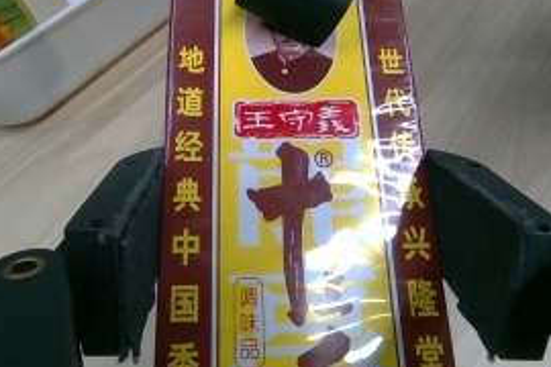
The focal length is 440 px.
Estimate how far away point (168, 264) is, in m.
0.08
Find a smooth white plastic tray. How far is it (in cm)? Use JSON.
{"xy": [98, 7], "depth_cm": 20.9}
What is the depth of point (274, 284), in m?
0.08
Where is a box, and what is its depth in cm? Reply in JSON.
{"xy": [303, 306], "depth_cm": 7.6}
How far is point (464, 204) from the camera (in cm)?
7.8
